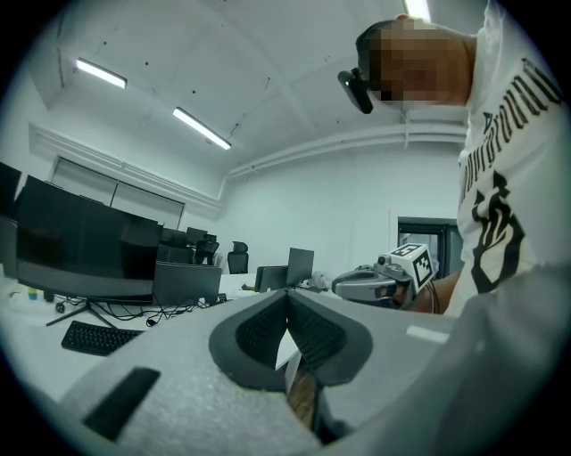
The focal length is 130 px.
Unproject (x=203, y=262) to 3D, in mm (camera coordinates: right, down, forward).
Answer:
(-1849, 872, 2739)

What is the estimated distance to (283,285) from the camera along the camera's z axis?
1355 mm

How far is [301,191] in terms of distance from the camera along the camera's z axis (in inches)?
94.95

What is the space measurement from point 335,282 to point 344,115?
2.60 m

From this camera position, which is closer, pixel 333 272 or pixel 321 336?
pixel 321 336

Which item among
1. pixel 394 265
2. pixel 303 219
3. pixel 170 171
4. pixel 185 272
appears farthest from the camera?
pixel 170 171

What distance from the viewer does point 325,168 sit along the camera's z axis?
2.24 meters

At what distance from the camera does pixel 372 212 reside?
1.66 m

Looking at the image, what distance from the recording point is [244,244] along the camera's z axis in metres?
2.04

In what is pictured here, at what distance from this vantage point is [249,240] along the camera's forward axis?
287.7cm

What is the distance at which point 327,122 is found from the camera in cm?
198.7

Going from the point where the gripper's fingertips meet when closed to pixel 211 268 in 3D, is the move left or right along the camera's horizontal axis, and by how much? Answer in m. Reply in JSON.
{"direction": "left", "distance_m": 0.465}

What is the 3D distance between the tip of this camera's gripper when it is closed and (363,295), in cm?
14.6

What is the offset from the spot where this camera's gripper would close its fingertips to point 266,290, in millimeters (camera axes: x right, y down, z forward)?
(-185, 564, 1055)

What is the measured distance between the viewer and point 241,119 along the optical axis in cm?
221.5

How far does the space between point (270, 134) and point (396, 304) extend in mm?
3157

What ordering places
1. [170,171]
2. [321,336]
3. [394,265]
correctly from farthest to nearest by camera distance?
[170,171] → [394,265] → [321,336]

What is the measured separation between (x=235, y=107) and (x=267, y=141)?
984 millimetres

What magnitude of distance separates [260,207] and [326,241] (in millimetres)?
1647

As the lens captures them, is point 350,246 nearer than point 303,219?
Yes

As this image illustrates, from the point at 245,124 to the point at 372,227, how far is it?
2.93m

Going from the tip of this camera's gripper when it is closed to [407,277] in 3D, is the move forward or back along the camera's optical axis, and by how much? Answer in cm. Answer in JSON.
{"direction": "forward", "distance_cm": 6.4}

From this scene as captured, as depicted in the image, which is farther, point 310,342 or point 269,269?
point 269,269

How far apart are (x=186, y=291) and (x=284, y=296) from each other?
835 mm

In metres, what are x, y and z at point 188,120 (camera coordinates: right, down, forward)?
(-1.581, -1.692, 1.605)

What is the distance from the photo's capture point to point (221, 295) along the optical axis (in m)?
0.80

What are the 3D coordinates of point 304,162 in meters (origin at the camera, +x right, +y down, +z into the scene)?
(0.378, -1.224, 2.543)
